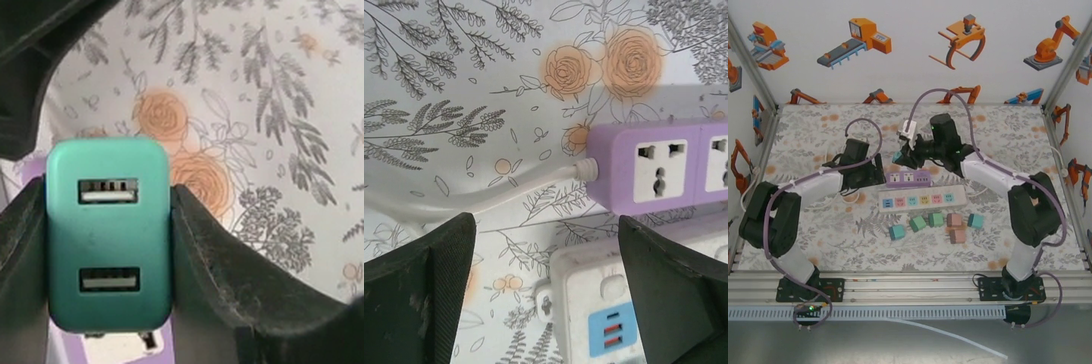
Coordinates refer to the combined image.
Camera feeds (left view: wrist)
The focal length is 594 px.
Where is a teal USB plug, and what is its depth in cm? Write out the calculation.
Location: (108, 243)
Edge pixels: (106, 139), (111, 331)
Size in pixels = sqrt((111 - 106)^2 + (331 - 139)^2) = 192 px
True size ≈ 3.9 cm
Distance from the camera = focal length * true size / size in pixels = 594 * 3.9 / 192 = 12.1 cm
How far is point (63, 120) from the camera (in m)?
0.31
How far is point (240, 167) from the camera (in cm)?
31.5
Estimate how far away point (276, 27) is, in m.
0.34
